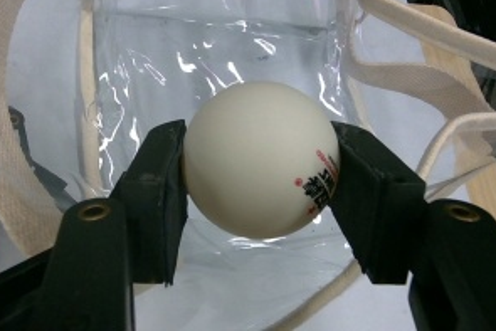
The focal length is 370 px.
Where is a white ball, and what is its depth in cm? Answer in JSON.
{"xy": [259, 158], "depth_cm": 7.8}
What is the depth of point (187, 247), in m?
0.269
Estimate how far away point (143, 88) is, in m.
0.297
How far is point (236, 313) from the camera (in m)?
0.265
